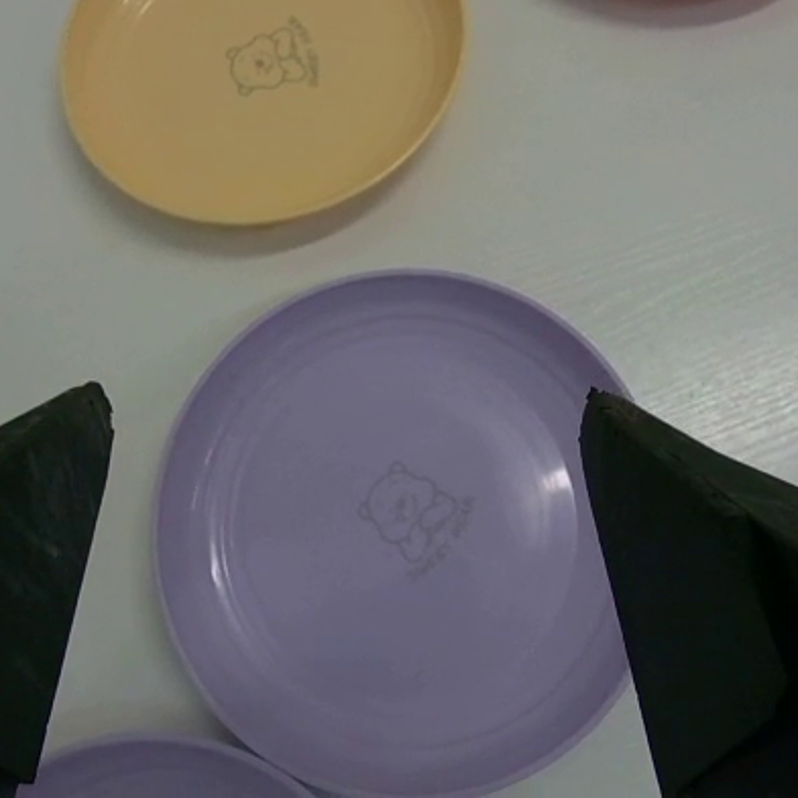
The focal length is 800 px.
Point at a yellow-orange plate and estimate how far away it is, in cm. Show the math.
Location: (261, 49)
Opposite edges: (64, 50), (461, 50)
Size in pixels = 461 − 64 = 397 px
Real size ≈ 19.5 cm
Depth = focal length × real size / size in pixels = 800 × 19.5 / 397 = 39.3 cm
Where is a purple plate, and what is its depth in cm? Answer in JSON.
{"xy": [400, 524], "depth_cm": 32.2}
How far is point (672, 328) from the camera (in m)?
0.342
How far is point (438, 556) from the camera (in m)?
0.317
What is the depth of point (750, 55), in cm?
38.3
